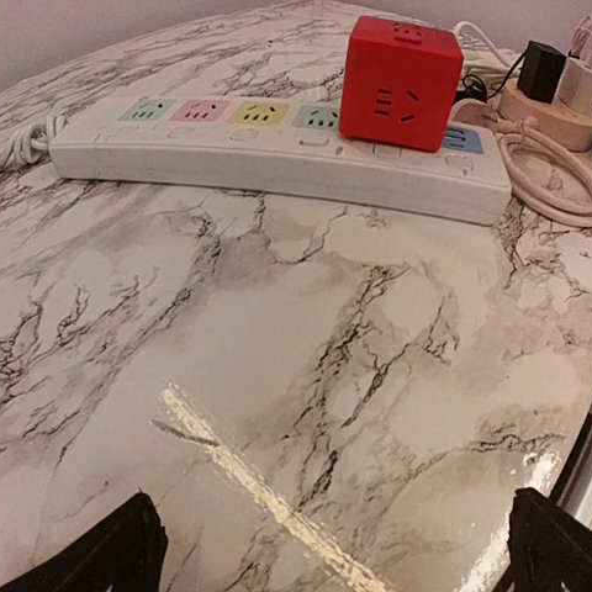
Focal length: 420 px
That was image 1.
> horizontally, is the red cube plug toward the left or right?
right
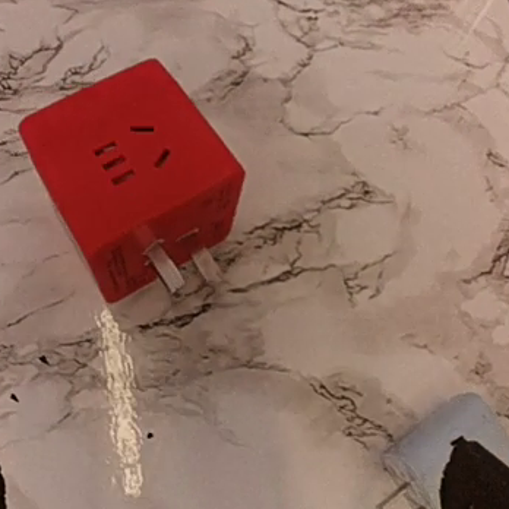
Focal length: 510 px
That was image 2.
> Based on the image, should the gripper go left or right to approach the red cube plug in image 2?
left
